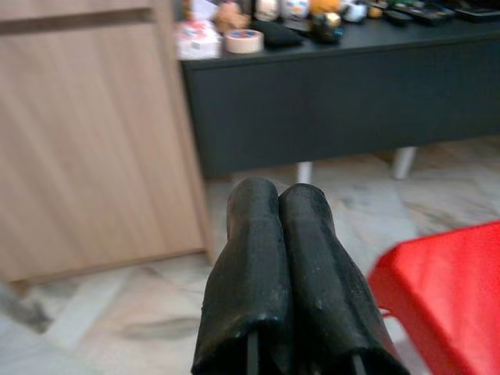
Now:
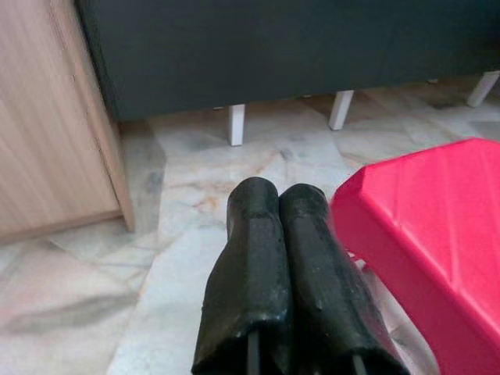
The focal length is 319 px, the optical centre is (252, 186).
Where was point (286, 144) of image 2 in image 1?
[349, 193]
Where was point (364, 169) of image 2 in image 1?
[399, 245]
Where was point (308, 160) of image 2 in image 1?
[369, 208]
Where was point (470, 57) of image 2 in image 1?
out of view
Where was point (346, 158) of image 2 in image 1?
[407, 208]
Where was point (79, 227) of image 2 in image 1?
[172, 258]
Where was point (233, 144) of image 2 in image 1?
hidden
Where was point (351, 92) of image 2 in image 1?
[414, 146]
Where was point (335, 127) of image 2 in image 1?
[398, 177]
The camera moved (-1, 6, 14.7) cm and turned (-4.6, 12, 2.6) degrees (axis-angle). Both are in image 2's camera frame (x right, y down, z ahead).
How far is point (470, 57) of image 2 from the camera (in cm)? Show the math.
In image 1: out of view, so can't triangulate
Depth ≈ 108.7 cm
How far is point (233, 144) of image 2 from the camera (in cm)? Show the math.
In image 1: hidden, so can't triangulate
Depth ≈ 110.2 cm
